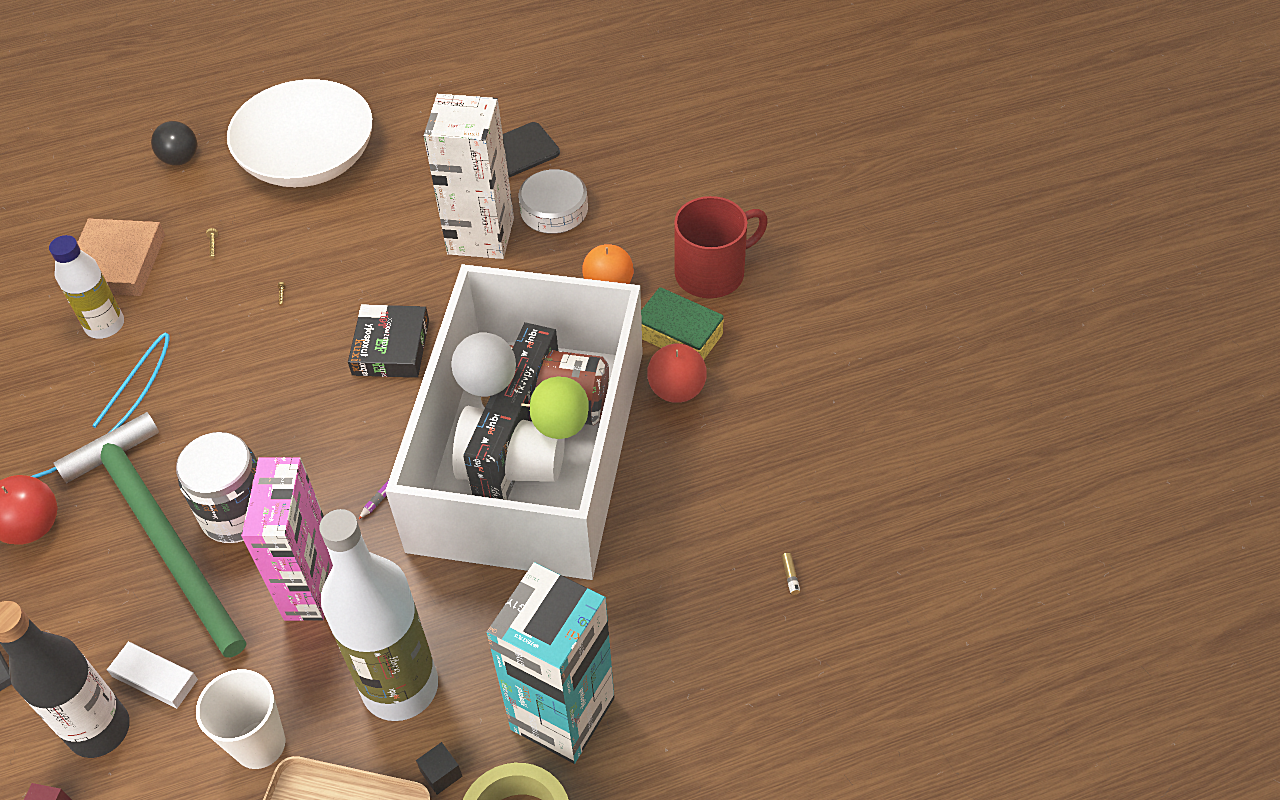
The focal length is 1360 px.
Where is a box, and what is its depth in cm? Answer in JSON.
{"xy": [470, 175], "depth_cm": 155.3}
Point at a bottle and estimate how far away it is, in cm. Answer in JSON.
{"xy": [375, 624], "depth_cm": 115.8}
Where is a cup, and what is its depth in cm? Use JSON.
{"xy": [239, 715], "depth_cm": 128.7}
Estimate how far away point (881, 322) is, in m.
1.59
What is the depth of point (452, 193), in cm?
158.1
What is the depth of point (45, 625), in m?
1.38
